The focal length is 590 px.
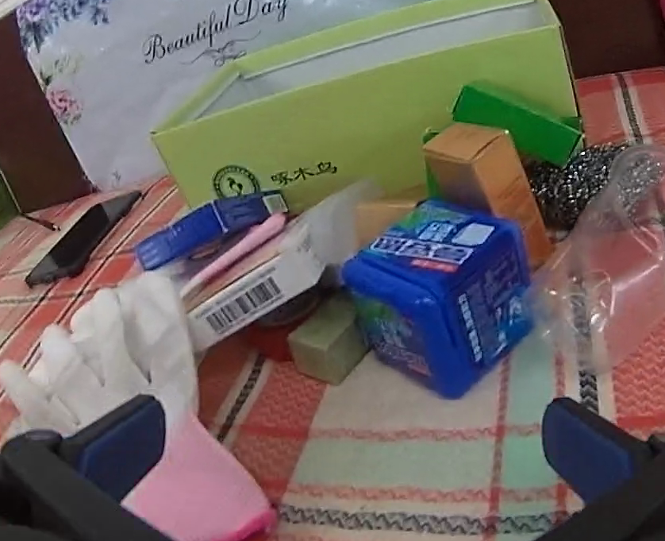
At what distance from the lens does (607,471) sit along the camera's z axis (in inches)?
3.64

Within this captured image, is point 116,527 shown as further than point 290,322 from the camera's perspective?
No

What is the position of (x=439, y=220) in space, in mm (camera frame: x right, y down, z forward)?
(43, -20, 236)

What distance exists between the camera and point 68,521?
0.211 ft

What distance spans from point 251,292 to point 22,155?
0.609 metres

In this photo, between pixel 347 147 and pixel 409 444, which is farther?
pixel 347 147

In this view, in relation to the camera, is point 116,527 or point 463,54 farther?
point 463,54

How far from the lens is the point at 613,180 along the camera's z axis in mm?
256

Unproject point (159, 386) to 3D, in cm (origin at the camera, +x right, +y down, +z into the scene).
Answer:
(-7.5, 5.0, 24.5)

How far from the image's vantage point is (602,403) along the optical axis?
19.5 cm

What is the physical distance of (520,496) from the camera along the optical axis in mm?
176

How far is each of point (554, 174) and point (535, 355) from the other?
9.8 cm

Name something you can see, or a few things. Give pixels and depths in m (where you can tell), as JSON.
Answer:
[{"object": "dark blue box", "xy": [208, 227], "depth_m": 0.294}, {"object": "white barcoded box", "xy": [255, 283], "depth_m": 0.240}, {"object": "green box", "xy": [517, 116], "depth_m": 0.259}, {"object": "clear plastic cup", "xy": [644, 251]}, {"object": "open light-green box", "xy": [351, 116], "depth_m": 0.345}, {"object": "blue pack", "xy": [442, 295], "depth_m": 0.203}]

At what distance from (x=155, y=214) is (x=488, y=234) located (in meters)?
0.367

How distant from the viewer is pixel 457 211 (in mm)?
236

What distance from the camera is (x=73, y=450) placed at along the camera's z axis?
3.65 inches

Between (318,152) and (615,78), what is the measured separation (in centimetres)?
25.1

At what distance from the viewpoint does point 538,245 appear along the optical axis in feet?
0.820
